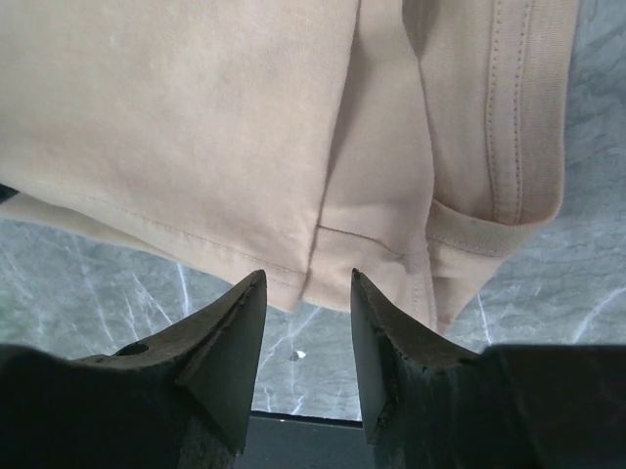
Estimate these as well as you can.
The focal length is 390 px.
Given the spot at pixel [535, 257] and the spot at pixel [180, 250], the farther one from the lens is the spot at pixel [180, 250].
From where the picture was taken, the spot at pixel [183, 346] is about 7.7 cm away.
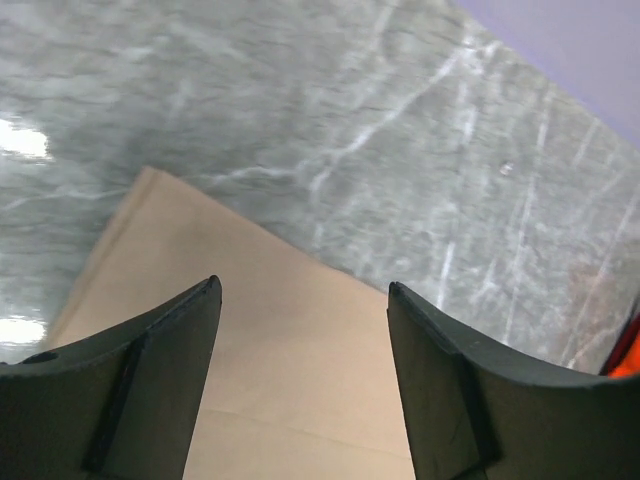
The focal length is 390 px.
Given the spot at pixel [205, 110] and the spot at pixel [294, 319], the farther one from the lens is the spot at pixel [294, 319].
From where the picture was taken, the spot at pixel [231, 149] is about 22.2 cm away.
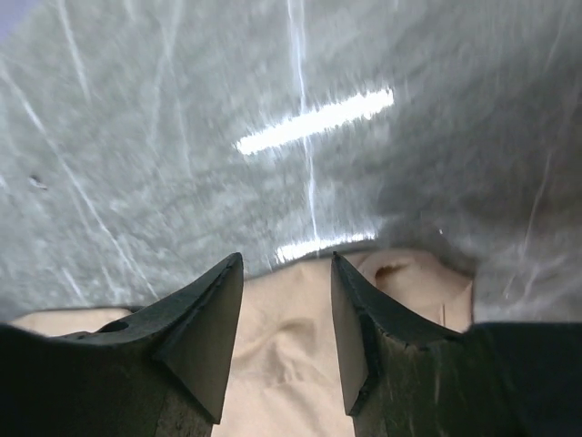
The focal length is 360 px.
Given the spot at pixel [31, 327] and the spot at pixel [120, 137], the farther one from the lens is the spot at pixel [31, 327].
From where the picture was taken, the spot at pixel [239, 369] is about 26.4 cm away.
